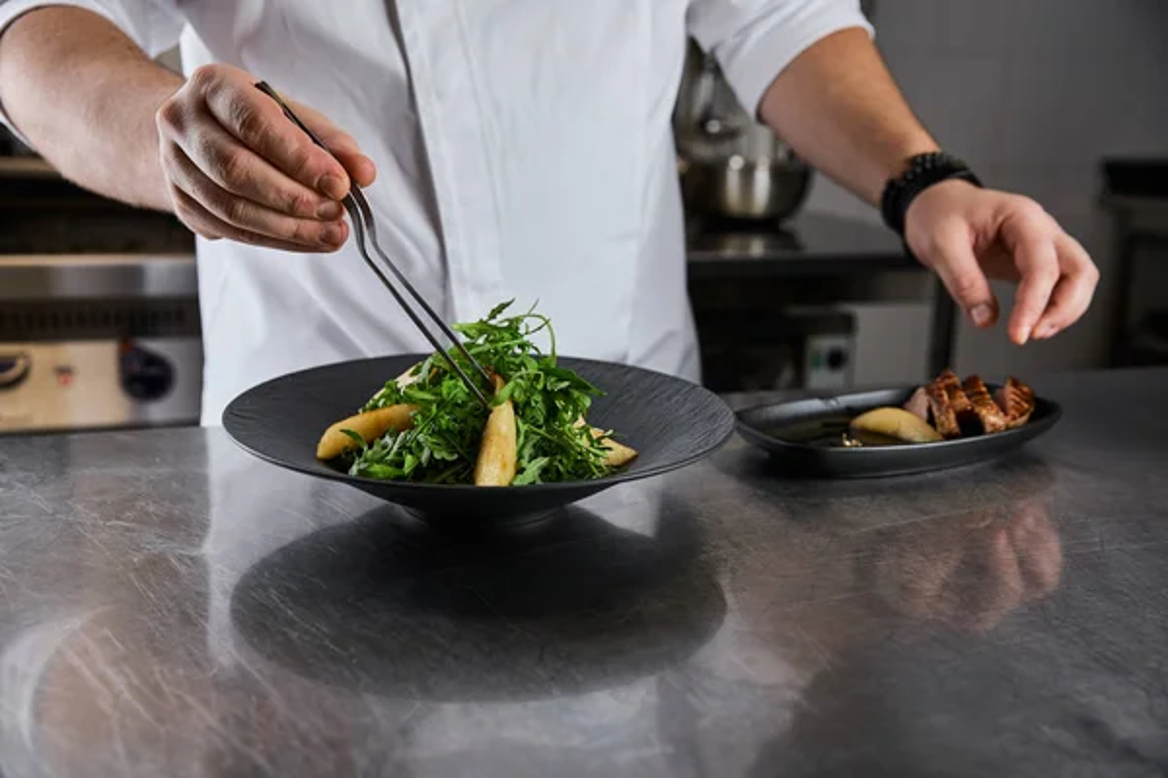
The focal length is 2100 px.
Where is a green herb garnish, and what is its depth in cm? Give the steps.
Pixel: (466, 415)
Endpoints: (353, 458), (598, 389)
Span in pixels = √((598 - 353)² + (458 - 389)²) = 255 px
Actual span ≈ 14.3 cm
Depth = focal length · actual span / span in pixels = 2100 · 14.3 / 255 = 117.8 cm
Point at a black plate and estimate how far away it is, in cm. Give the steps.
Pixel: (349, 386)
Endpoints: (228, 432), (727, 436)
Span in pixels = √((727 - 228)² + (436 - 432)²) = 499 px
Actual span ≈ 29.6 cm
Depth = focal length · actual span / span in pixels = 2100 · 29.6 / 499 = 124.6 cm
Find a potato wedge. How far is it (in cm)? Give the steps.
Pixel: (499, 446)
Endpoints: (493, 485), (501, 378)
Span in pixels = √((501 - 493)² + (485 - 378)²) = 107 px
Actual span ≈ 5.8 cm
Depth = focal length · actual span / span in pixels = 2100 · 5.8 / 107 = 113.8 cm
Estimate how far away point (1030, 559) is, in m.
1.18
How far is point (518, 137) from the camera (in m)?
1.61
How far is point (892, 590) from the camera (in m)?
1.13
